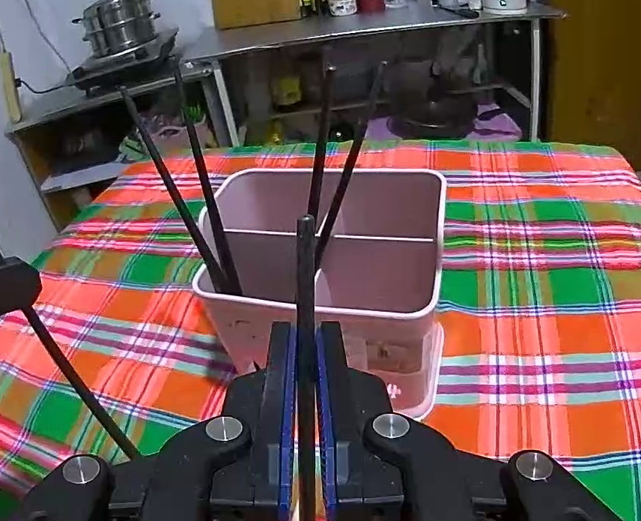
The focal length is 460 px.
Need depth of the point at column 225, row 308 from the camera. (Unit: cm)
27.5 cm
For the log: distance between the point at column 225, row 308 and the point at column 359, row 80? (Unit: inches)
60.0 in
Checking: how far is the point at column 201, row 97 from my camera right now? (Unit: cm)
132.0 cm
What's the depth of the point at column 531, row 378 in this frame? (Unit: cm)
30.4 cm
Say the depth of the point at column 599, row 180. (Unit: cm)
48.4 cm
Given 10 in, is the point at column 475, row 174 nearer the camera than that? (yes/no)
no
